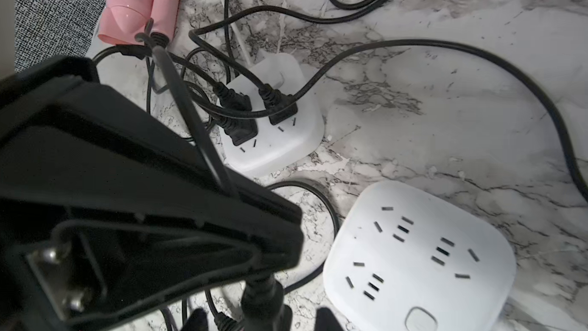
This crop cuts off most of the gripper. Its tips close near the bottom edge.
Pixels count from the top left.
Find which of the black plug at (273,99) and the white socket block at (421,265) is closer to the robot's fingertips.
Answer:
The white socket block
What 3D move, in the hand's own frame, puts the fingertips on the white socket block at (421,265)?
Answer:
103 mm to the right, then 50 mm down, then 78 mm forward
